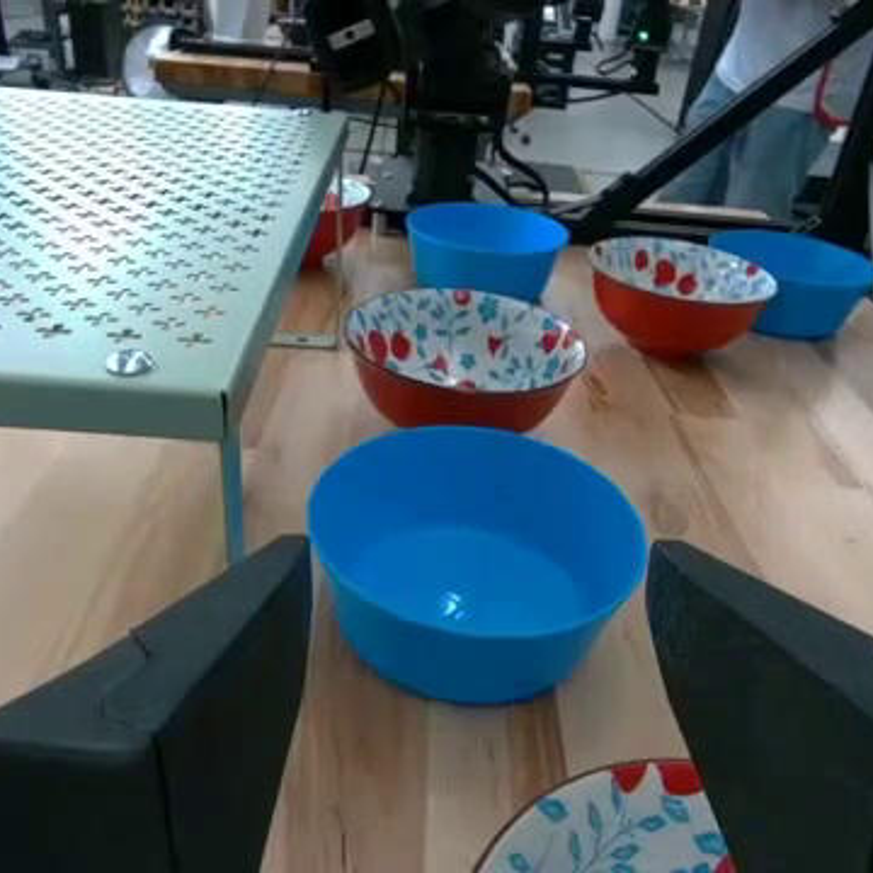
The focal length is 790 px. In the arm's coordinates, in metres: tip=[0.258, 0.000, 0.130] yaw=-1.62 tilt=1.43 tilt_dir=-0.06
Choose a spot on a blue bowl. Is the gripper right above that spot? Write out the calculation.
Blue bowl: at (478, 558)
Where the gripper would land: below the picture
Gap right in the picture ≈ 0.023 m
Gap up in the picture ≈ 0.180 m
Picture right, in the arm's axes = (cos(yaw), sin(yaw)) = (cos(-1.62), sin(-1.62)) = (-0.049, -0.999)
Picture up, in the arm's axes = (-sin(yaw), cos(yaw)) = (0.999, -0.049)
Move = gap right * picture right + gap up * picture up = 0.023 * (-0.049, -0.999) + 0.180 * (0.999, -0.049) = (0.179, -0.032) m
Goal = tip + move = (0.258, 0.000) + (0.179, -0.032) = (0.437, -0.032) m
Distance to move = sqrt(0.179^2 + (-0.032)^2) = 0.182 m
Lined up (within 0.02 m)? 0.182 >= 0.02, so no
